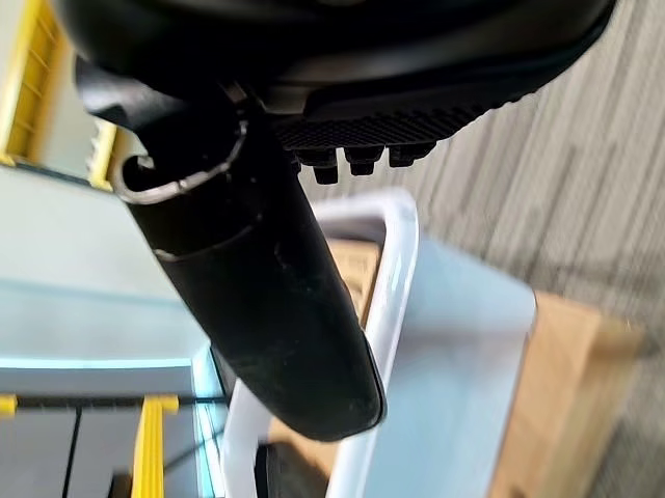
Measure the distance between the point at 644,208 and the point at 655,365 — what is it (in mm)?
245

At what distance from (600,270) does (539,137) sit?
319 mm

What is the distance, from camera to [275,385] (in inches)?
3.35

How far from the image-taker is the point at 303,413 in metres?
0.09

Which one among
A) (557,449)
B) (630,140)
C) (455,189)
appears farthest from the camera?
(455,189)

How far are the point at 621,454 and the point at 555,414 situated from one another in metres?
0.17

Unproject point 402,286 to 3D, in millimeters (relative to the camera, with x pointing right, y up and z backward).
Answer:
(65, -25, -284)

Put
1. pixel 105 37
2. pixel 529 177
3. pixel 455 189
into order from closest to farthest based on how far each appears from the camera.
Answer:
pixel 105 37 → pixel 529 177 → pixel 455 189

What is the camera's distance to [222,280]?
65 millimetres

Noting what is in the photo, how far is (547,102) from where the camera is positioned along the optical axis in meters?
0.68

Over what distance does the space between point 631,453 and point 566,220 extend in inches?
15.22

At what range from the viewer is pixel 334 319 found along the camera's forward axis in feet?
0.27

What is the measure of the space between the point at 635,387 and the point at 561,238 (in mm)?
272

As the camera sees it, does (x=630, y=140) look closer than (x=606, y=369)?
No

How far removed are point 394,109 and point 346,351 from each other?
6.1 cm

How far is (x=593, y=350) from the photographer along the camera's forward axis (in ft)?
1.29

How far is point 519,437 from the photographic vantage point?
42.0cm

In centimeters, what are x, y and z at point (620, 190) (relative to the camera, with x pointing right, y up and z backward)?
(49.4, 11.8, -53.2)

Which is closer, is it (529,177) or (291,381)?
(291,381)

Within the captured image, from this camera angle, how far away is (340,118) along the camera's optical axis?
6.5 cm

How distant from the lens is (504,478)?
421 mm

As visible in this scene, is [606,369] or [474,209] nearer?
[606,369]

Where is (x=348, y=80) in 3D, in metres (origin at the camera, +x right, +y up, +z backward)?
(0.003, 0.030, -0.052)
